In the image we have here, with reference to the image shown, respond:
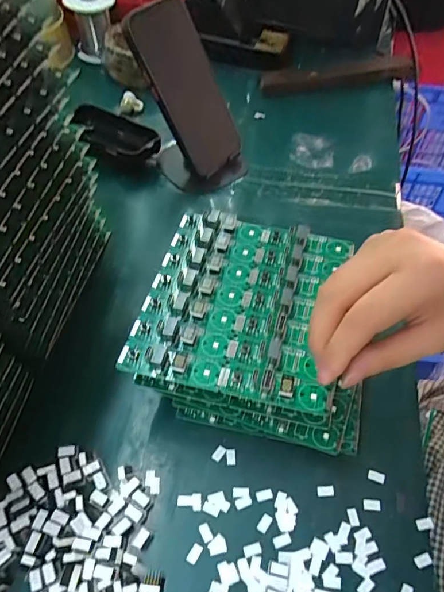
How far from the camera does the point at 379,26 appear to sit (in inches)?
26.51

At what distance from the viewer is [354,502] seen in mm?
280

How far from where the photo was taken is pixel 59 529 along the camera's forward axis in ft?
0.865

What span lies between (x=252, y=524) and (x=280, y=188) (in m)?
0.340

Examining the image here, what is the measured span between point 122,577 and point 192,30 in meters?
0.448

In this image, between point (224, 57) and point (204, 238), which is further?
point (224, 57)

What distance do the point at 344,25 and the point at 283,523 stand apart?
0.686 meters

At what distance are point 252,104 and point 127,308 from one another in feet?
1.047

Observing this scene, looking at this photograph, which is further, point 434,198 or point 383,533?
point 434,198

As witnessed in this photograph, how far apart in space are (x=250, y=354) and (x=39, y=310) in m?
0.169

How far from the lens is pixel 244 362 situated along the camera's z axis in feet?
0.902

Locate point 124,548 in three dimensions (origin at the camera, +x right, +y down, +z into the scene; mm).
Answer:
(-63, 164, 261)

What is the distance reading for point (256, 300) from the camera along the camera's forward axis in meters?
0.304

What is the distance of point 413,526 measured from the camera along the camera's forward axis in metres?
0.269

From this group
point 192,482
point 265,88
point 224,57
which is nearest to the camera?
point 192,482

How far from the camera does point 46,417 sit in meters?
0.327

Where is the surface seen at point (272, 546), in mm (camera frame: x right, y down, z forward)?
(34, 168, 265)

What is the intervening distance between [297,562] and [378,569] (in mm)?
53

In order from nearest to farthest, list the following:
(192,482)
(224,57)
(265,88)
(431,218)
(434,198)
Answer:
(192,482) < (265,88) < (224,57) < (431,218) < (434,198)

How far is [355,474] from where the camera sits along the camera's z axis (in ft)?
0.961

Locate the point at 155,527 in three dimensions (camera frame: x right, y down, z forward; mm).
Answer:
(-45, 157, 274)

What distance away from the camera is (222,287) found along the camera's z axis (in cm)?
31.5

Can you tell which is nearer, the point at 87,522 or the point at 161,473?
the point at 87,522
